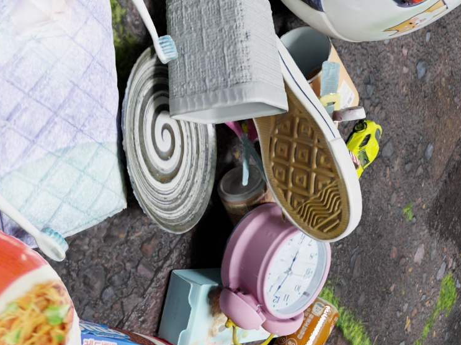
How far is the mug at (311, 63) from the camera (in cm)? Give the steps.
Edges: (297, 27), (348, 108)
Real size: about 11.4 cm
Size in the image = sqrt((348 - 297)^2 + (108 - 27)^2) = 96 px
Focal length: about 570 px
Distance from the camera = focal length * real size / size in the image = 570 * 11.4 / 96 = 67.7 cm
